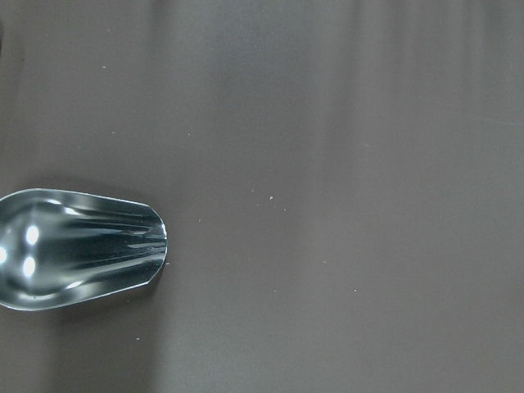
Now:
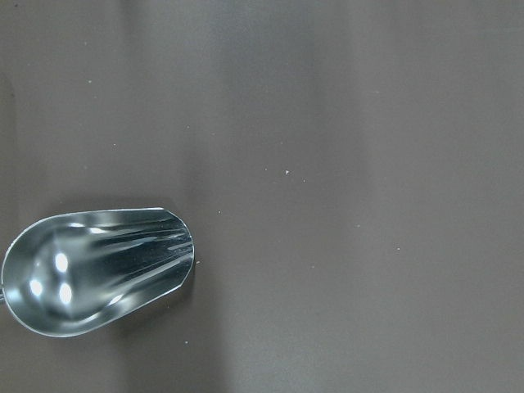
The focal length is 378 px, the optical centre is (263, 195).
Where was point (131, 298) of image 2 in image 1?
[93, 285]
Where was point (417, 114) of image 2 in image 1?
[397, 173]
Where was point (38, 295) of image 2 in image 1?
[1, 263]
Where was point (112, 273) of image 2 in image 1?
[80, 256]
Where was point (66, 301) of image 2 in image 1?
[28, 274]
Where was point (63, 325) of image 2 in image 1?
[19, 298]
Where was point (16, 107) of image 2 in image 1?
[23, 72]
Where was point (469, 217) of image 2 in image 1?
[423, 276]
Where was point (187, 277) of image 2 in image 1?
[155, 276]
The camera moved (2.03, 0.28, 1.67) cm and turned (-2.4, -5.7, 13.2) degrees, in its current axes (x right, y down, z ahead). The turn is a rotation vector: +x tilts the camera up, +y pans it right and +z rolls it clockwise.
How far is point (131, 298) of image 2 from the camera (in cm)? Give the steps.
Match in image 1: (93, 285)
Lens distortion: small
Without the rotation = (93, 285) rotated by (2.4, 5.7, -13.2) degrees = (159, 296)
Shift in x = 159 - 131 = 28 px
Pixels from centre = 159 - 263 = -104 px
Depth = (focal length * move right - pixels from centre * move ahead) / shift = (378 * 2.03 - (-104) * 1.67) / 28 = (767.34 - (-173.68)) / 28 = 941.02 / 28 = 33.6 cm
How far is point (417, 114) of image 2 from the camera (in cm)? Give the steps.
Match in image 1: (397, 173)
Lens distortion: small
Without the rotation = (397, 173) rotated by (2.4, 5.7, -13.2) degrees = (431, 120)
Shift in x = 431 - 417 = 14 px
Pixels from centre = 431 - 263 = 168 px
Depth = (focal length * move right - pixels from centre * move ahead) / shift = (378 * 2.03 - 168 * 1.67) / 14 = (767.34 - 280.56) / 14 = 486.78 / 14 = 34.8 cm
